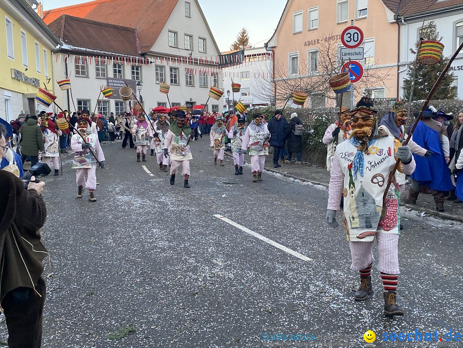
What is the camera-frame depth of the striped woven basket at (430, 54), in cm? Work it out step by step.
Opposite edges: (418, 52), (442, 52)
Actual size parallel to the image plane ≈ 25.4 cm
Size in the image = 442 - 418 = 24 px
Focal length ≈ 450 px
Distance from the camera = focal length × actual size / size in the image = 450 × 25.4 / 24 = 476.2 cm
